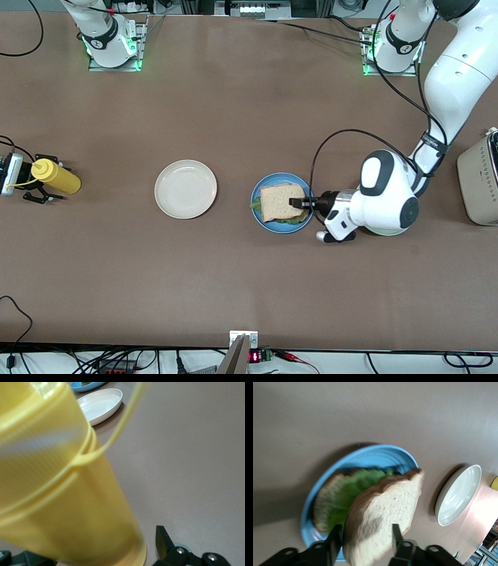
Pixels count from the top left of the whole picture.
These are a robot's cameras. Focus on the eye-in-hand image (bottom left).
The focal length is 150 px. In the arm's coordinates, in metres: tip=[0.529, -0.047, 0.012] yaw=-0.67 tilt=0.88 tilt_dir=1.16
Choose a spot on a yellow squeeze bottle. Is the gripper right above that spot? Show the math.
Yellow squeeze bottle: at (58, 481)
Spot straight below the gripper: (113, 528)
Offset right in the picture ≈ 0.010 m, ignoring height (the point only appears left of the landing spot because of the viewpoint)
Offset up in the picture ≈ -0.018 m, ignoring height (the point only appears above the landing spot because of the viewpoint)
Picture right, in the arm's axes = (cos(yaw), sin(yaw)) = (cos(-0.67), sin(-0.67)) = (0.784, -0.621)
Picture up, in the arm's axes = (-sin(yaw), cos(yaw)) = (0.621, 0.784)
Move = offset right × picture right + offset up × picture up = 0.010 × (0.784, -0.621) + (-0.018) × (0.621, 0.784) = (-0.003, -0.020) m
New position = tip + move = (0.529, -0.047) + (-0.003, -0.020) = (0.526, -0.067) m
Length of the move = √((-0.003)² + (-0.020)²) = 0.02022 m
Lined up (within 0.02 m)? 0.02022 ≥ 0.02, so no
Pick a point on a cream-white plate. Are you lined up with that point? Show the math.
Cream-white plate: at (100, 405)
Spot straight below the gripper: (113, 528)
Offset right in the picture ≈ -0.059 m
Offset up in the picture ≈ 0.385 m
Picture right, in the arm's axes = (cos(yaw), sin(yaw)) = (cos(-0.67), sin(-0.67)) = (0.784, -0.621)
Picture up, in the arm's axes = (-sin(yaw), cos(yaw)) = (0.621, 0.784)
Move = offset right × picture right + offset up × picture up = -0.059 × (0.784, -0.621) + 0.385 × (0.621, 0.784) = (0.193, 0.338) m
New position = tip + move = (0.529, -0.047) + (0.193, 0.338) = (0.722, 0.291) m
Length of the move = √(0.193² + 0.338²) = 0.389 m
Lined up (within 0.02 m)? 0.389 ≥ 0.02, so no
